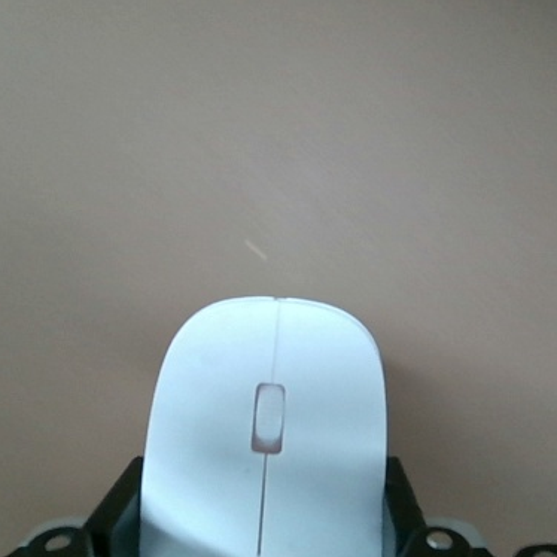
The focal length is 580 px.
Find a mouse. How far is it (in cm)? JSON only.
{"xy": [264, 475], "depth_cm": 13.5}
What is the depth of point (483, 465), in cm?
27.9
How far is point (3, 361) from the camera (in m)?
0.297
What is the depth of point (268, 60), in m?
0.287
